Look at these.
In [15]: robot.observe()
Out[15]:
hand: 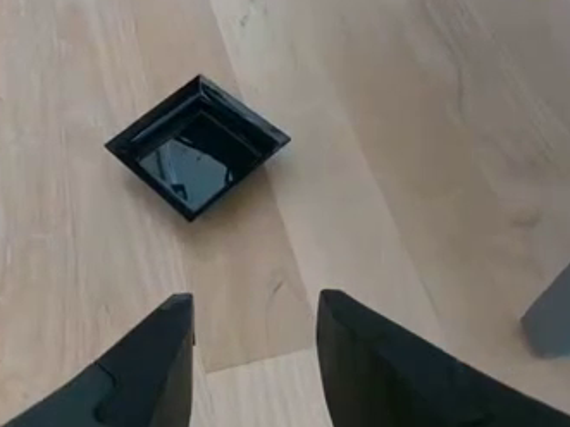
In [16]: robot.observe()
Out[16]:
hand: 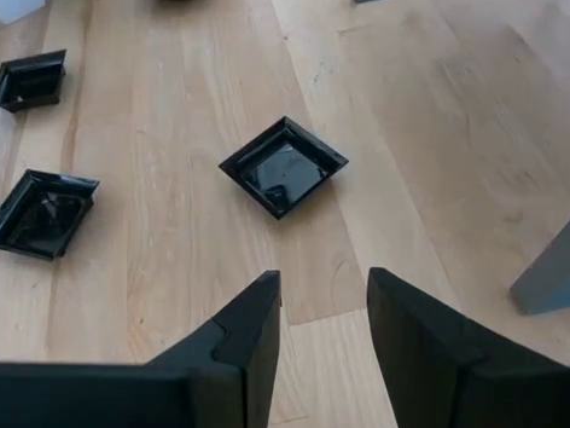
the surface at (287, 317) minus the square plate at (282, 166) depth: -5.2 cm
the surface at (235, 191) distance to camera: 27.1 cm
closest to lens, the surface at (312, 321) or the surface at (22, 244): the surface at (312, 321)
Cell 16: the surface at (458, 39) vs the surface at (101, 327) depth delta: 10.1 cm
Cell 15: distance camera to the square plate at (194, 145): 26.9 cm
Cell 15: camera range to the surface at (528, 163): 27.2 cm
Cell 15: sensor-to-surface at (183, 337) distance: 8.3 cm
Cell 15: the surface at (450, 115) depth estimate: 28.6 cm
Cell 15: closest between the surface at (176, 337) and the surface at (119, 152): the surface at (176, 337)
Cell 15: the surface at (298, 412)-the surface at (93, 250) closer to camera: the surface at (298, 412)
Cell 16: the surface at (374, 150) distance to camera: 27.7 cm
